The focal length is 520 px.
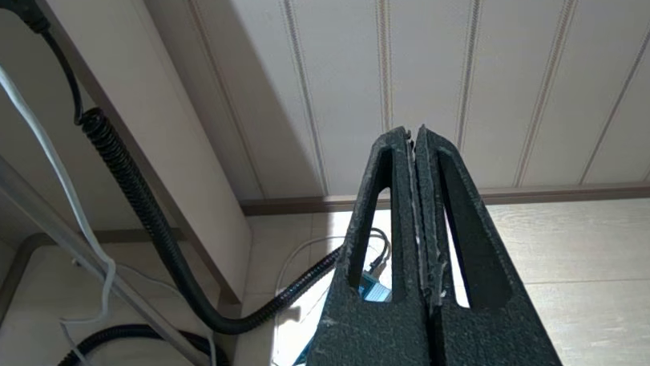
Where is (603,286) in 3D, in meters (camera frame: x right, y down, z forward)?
(0.489, 0.183, 0.868)

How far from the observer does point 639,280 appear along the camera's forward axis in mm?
861

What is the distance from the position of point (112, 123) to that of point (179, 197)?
0.558 ft

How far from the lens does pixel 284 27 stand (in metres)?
0.699

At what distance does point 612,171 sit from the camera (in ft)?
2.866

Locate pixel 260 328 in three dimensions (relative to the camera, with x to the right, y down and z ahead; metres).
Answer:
(-0.113, 0.261, 0.942)

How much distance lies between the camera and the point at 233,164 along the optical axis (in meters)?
0.970

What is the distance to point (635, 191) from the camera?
0.915m

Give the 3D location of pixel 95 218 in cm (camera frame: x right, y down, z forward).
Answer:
(-45.5, 7.0, 106.1)

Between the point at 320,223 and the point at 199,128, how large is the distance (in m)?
0.349

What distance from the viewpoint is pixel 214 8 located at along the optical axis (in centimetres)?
68.2

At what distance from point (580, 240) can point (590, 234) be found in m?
0.022

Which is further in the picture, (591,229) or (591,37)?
(591,229)

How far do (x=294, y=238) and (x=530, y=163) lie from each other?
0.477 meters

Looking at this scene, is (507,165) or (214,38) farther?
(507,165)

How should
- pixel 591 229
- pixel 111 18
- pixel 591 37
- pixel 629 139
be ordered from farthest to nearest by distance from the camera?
pixel 591 229 → pixel 629 139 → pixel 591 37 → pixel 111 18

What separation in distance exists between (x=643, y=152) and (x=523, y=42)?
1.119 feet

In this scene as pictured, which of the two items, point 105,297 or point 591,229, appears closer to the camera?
point 105,297

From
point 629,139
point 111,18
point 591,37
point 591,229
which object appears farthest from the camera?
point 591,229

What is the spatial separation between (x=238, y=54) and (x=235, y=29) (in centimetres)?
4.7

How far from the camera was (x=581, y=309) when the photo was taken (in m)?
0.855

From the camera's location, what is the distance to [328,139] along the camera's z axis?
35.19 inches

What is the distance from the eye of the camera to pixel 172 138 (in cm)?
69.7
